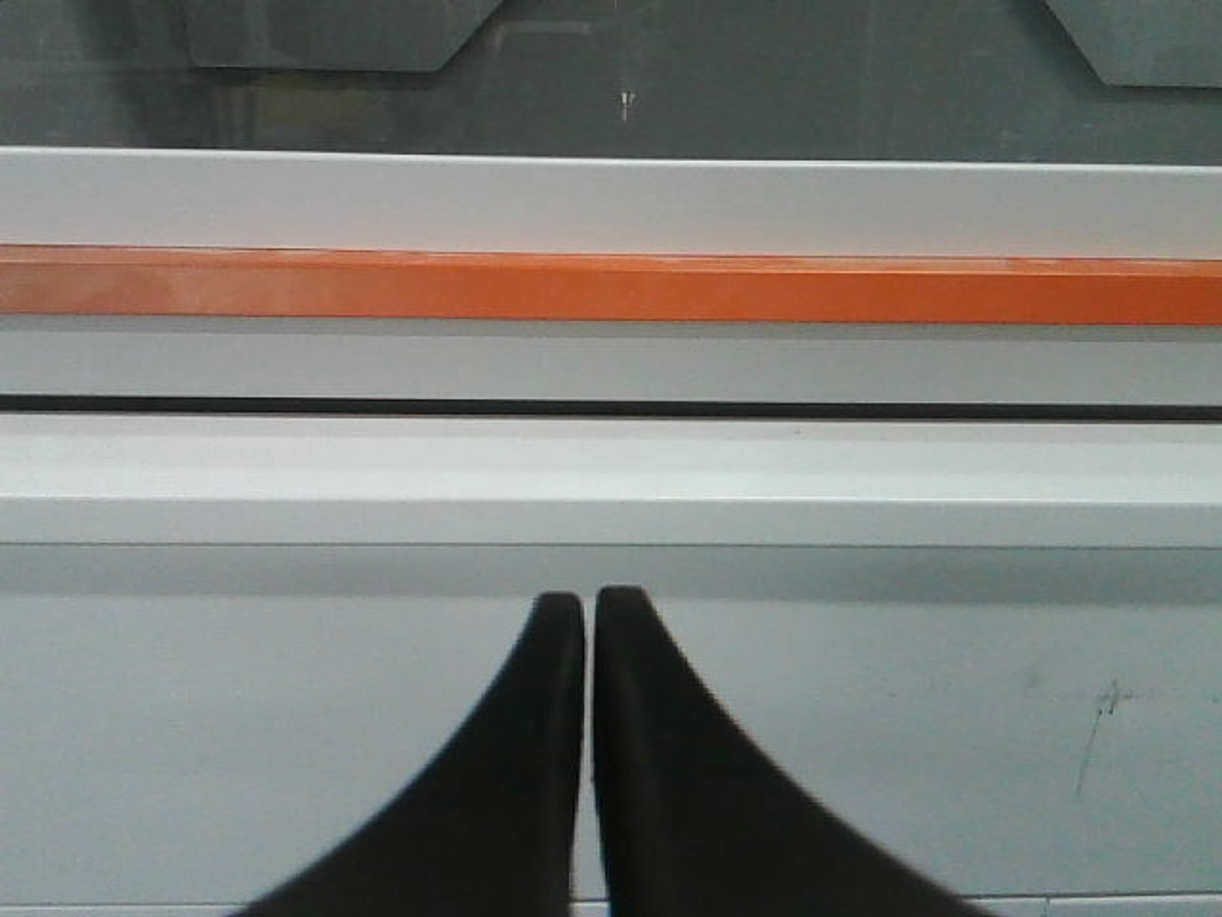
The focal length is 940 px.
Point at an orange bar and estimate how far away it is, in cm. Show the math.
Pixel: (65, 281)
Edges: (610, 320), (611, 257)
Apparent span = sqrt((611 - 610)^2 + (320 - 257)^2) = 63 px
True span ≈ 2.4 cm
Distance from the camera = focal length * true span / apparent span = 940 * 2.4 / 63 = 35.8 cm
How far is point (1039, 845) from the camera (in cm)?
41.6
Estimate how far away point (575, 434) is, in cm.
37.8
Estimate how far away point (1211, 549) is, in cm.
36.8
